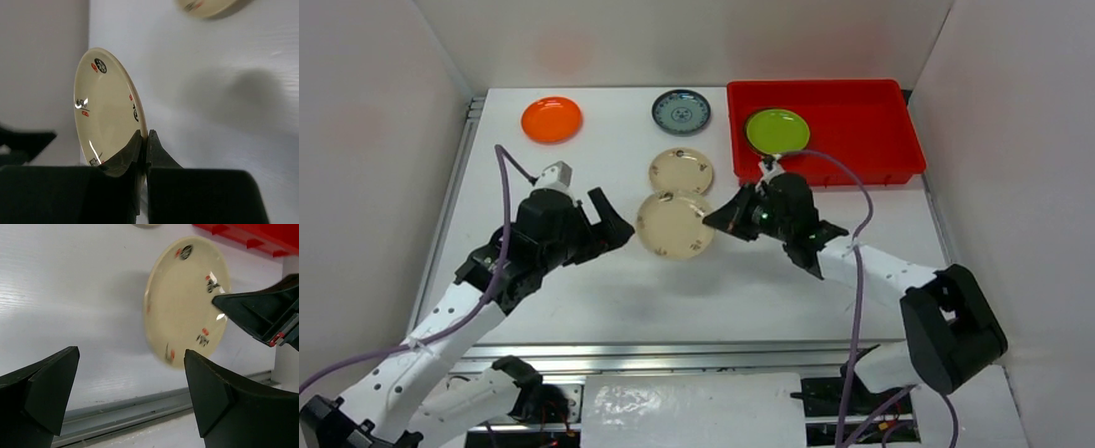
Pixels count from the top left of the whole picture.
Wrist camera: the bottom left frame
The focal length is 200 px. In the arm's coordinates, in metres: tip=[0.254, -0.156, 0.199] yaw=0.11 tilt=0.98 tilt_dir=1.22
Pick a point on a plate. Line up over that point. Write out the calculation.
Plate: at (183, 303)
Where the gripper would land: (68, 336)
Gap right in the picture ≈ 0.109 m
Gap up in the picture ≈ 0.046 m
Picture right, in the arm's axes = (cos(yaw), sin(yaw)) = (cos(0.11), sin(0.11)) = (0.994, 0.110)
Picture up, in the arm's axes = (-sin(yaw), cos(yaw)) = (-0.110, 0.994)
Move = gap right * picture right + gap up * picture up = 0.109 * (0.994, 0.110) + 0.046 * (-0.110, 0.994) = (0.103, 0.058) m
Goal = tip + move = (0.254, -0.156) + (0.103, 0.058) = (0.357, -0.098) m
Length of the move = sqrt(0.103^2 + 0.058^2) = 0.118 m
Already lined up (within 0.02 m)? 0.118 >= 0.02, so no
